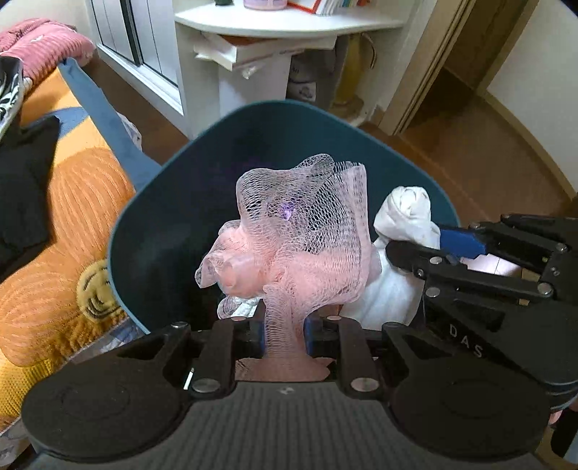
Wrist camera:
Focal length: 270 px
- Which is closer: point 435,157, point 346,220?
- Looks like point 346,220.
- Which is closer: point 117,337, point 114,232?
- Looks like point 114,232.
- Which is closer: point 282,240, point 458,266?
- Looks like point 458,266.
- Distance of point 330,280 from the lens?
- 13.2 centimetres from the camera.
